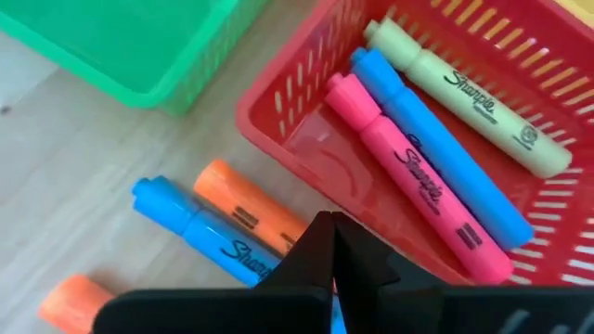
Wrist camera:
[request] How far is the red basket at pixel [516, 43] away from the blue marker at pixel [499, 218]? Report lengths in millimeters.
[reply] Somewhere around 75 millimeters.
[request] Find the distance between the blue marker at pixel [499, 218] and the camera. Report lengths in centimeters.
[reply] Roughly 13.2 centimeters.
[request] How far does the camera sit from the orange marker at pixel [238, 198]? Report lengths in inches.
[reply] Close to 5.1 inches.
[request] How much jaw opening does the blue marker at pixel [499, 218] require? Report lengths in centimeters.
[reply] It's about 1.5 centimeters across.
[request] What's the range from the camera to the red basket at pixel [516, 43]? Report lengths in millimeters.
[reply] The red basket at pixel [516, 43] sits about 124 millimeters away.
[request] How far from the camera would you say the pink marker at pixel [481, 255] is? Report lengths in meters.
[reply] I'd say 0.130 meters.
